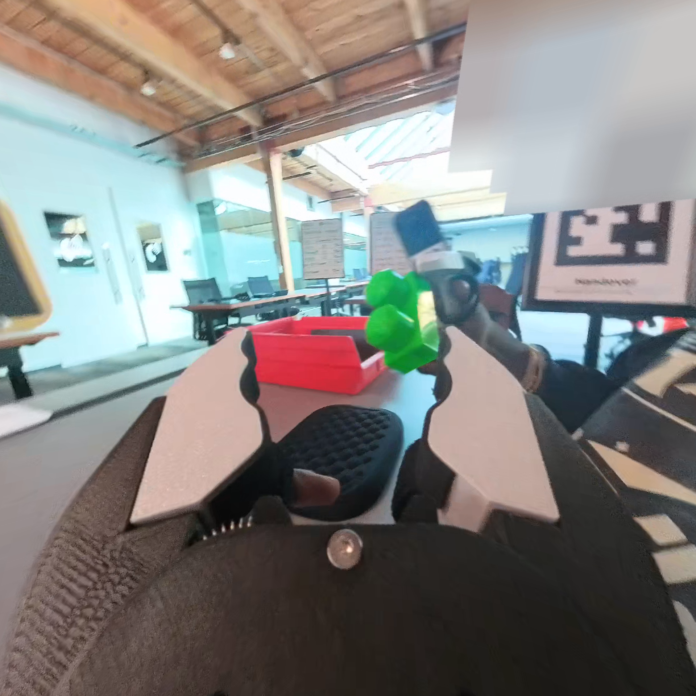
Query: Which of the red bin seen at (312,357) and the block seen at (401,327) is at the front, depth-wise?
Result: The block.
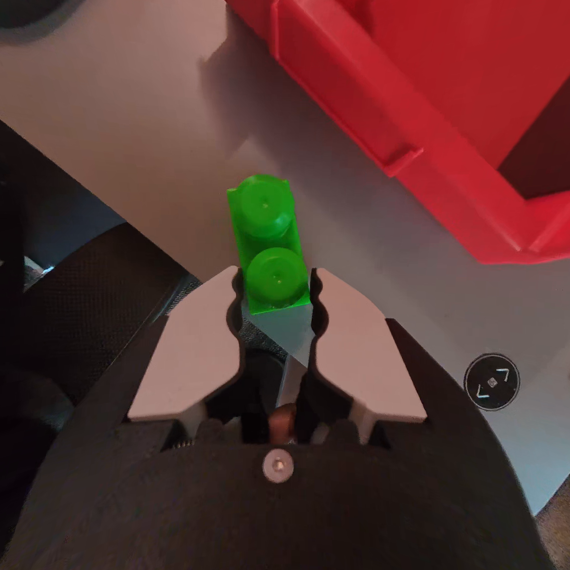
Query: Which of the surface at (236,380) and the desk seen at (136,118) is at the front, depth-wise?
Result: The surface at (236,380).
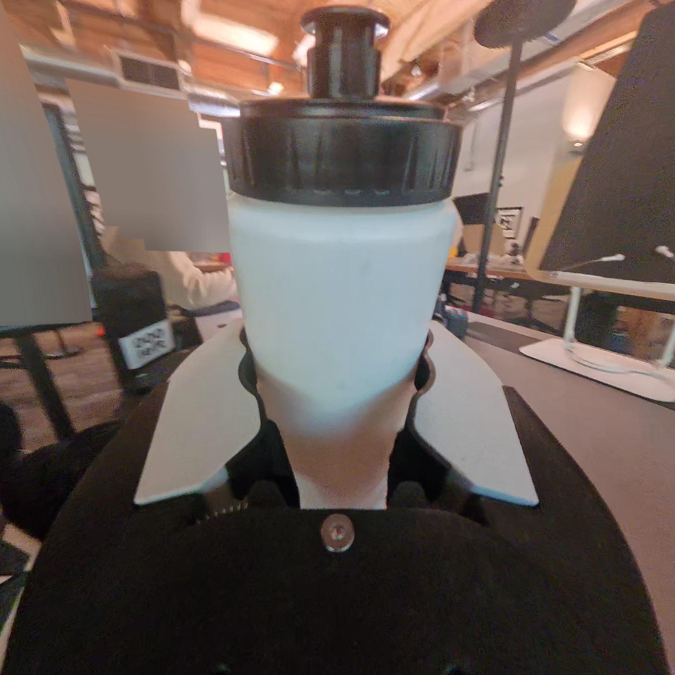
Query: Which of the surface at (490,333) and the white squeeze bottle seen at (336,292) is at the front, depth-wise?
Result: The white squeeze bottle seen at (336,292).
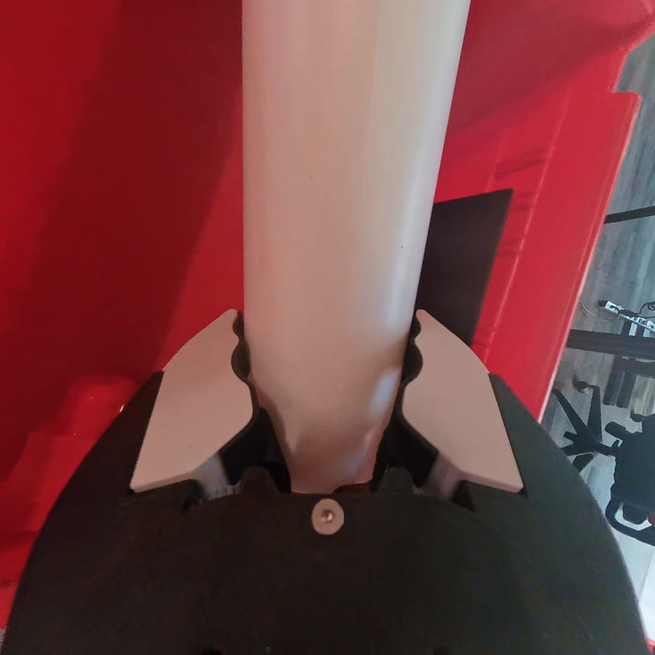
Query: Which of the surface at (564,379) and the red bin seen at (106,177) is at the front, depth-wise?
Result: The red bin seen at (106,177).
